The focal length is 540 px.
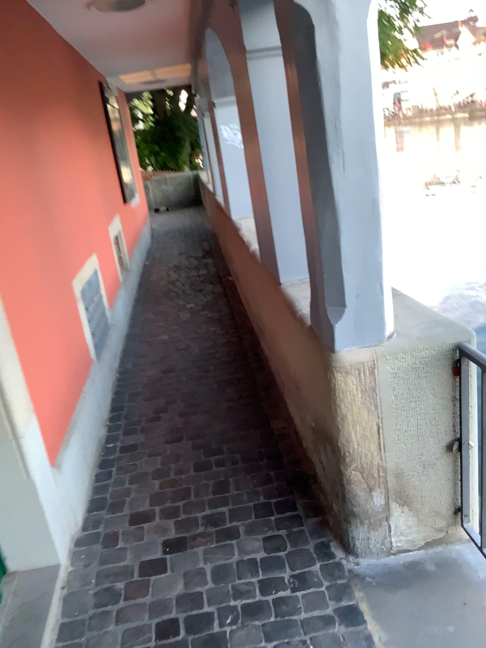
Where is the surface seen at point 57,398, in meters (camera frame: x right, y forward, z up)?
(-0.77, 2.26, -0.31)

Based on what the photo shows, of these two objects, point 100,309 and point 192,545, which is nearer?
point 192,545

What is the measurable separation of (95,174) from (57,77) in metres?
1.16

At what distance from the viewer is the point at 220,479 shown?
91.8 inches

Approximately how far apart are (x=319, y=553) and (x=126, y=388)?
1.75 m

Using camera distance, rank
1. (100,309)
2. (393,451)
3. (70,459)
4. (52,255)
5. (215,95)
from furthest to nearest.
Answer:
(215,95)
(100,309)
(52,255)
(70,459)
(393,451)

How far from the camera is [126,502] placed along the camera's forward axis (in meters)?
2.26

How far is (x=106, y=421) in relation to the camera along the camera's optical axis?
2885 millimetres

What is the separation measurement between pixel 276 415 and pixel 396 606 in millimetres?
1166

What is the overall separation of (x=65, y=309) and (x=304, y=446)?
1387mm

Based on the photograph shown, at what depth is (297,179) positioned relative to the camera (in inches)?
60.1

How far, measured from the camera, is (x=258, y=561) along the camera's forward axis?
6.12 ft

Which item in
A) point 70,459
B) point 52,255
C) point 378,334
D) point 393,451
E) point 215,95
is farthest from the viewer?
point 215,95

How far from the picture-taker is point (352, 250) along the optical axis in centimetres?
152

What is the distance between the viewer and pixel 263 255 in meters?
2.52

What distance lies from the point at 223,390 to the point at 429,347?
1666mm

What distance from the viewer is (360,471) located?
5.67 feet

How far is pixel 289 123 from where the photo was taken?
5.07ft

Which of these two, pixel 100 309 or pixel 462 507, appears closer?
pixel 462 507

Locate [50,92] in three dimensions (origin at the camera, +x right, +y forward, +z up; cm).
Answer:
(-115, 322, 138)

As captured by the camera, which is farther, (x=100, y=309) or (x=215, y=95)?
(x=215, y=95)

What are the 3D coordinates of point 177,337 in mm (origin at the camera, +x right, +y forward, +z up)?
(-485, 4009, -97)

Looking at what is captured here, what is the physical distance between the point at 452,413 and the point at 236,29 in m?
1.64
